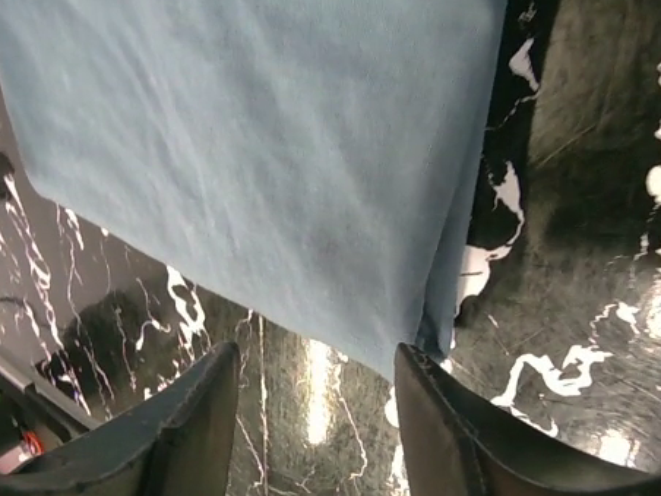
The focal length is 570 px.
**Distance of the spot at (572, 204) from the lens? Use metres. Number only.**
0.152

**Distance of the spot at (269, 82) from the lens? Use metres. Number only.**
0.179

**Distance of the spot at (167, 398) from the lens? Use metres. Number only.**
0.103

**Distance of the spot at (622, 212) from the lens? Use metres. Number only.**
0.145

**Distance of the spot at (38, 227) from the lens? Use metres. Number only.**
0.359

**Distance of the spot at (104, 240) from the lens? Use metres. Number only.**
0.314

